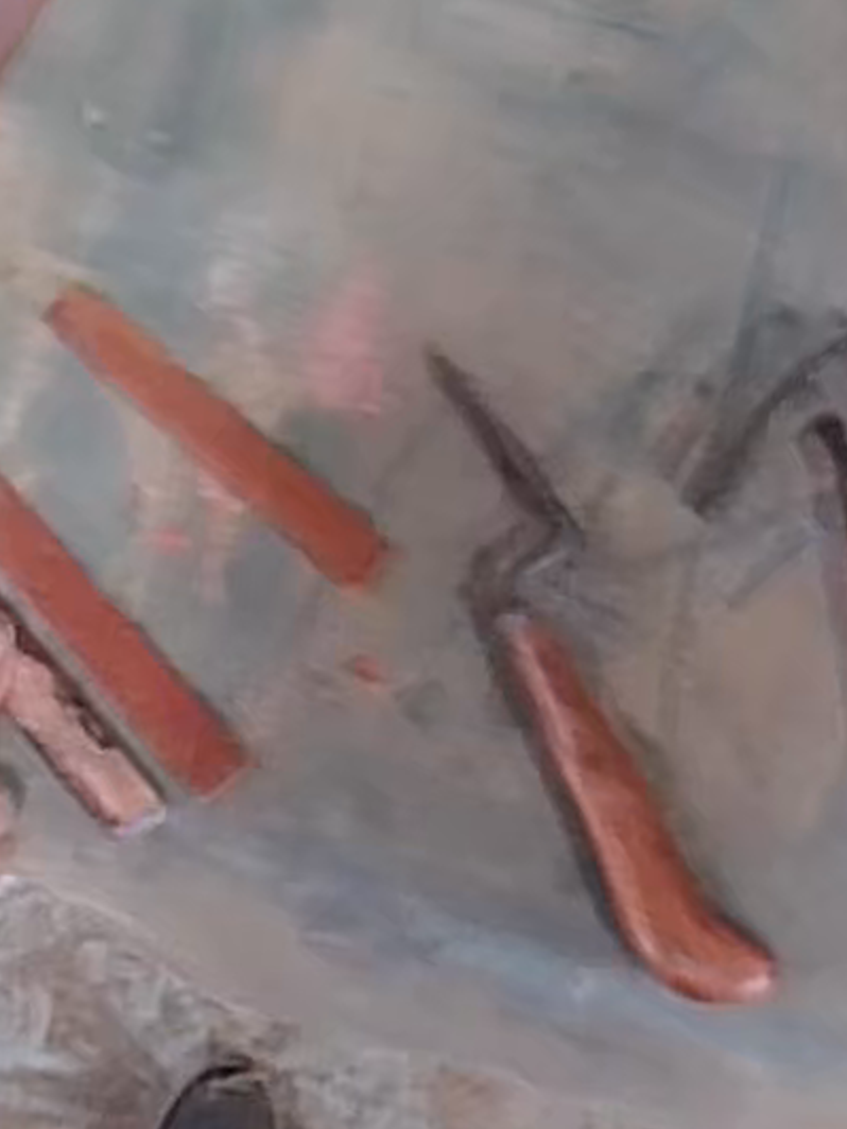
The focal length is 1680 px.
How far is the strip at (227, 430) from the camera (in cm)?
47.3
